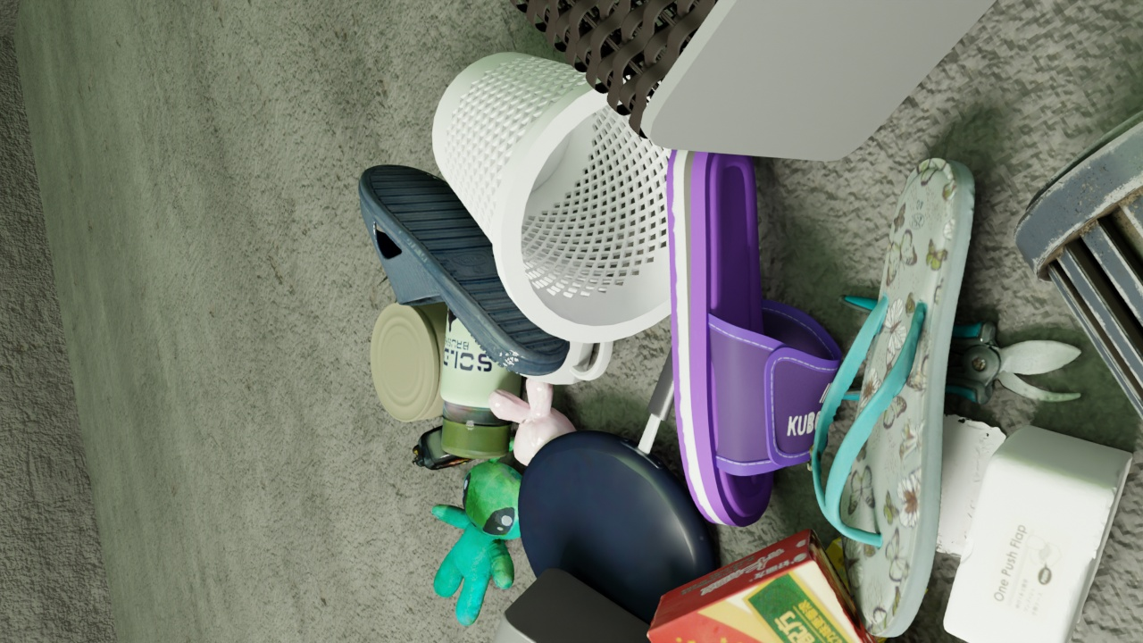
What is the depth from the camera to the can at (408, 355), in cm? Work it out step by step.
Edge pixels: (410, 306), (405, 422)
Real size parallel to the image plane ~ 12.3 cm
Size in pixels = sqrt((410 - 405)**2 + (422 - 306)**2) = 116 px
Focal length ~ 820 px
Depth = focal length * real size / size in pixels = 820 * 12.3 / 116 = 86.9 cm
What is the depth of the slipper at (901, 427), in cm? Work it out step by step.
Edge pixels: (928, 159), (873, 636)
Real size parallel to the image plane ~ 27.6 cm
Size in pixels = sqrt((928 - 873)**2 + (636 - 159)**2) = 480 px
Depth = focal length * real size / size in pixels = 820 * 27.6 / 480 = 47.1 cm
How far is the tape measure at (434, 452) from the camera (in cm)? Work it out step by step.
Edge pixels: (412, 460), (470, 460)
Real size parallel to the image plane ~ 6.0 cm
Size in pixels = 470 - 412 = 58 px
Depth = focal length * real size / size in pixels = 820 * 6.0 / 58 = 84.8 cm
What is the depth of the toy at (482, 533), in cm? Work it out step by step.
Edge pixels: (477, 463), (471, 624)
Real size parallel to the image plane ~ 16.0 cm
Size in pixels = sqrt((477 - 471)**2 + (624 - 463)**2) = 161 px
Depth = focal length * real size / size in pixels = 820 * 16.0 / 161 = 81.5 cm
